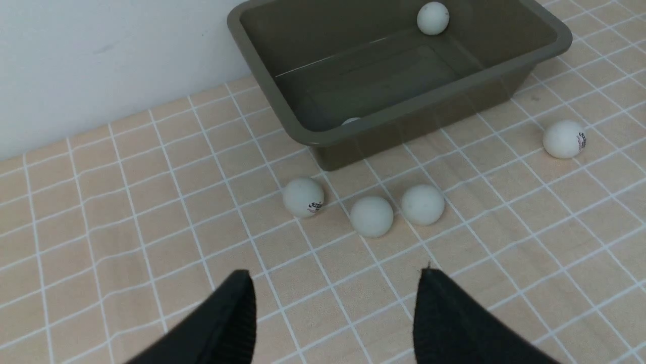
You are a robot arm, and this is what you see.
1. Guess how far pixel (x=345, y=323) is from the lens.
0.391 meters
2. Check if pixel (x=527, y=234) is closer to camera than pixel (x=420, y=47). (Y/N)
Y
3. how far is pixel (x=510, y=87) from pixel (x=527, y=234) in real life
0.164 meters
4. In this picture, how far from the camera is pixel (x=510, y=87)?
0.492 meters
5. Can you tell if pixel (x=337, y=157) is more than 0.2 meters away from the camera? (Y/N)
Y
